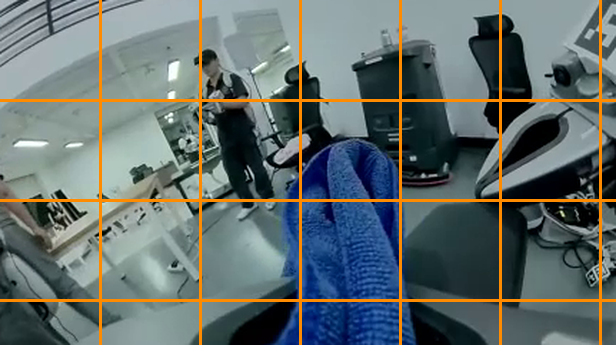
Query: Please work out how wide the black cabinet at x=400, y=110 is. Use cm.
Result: 62 centimeters
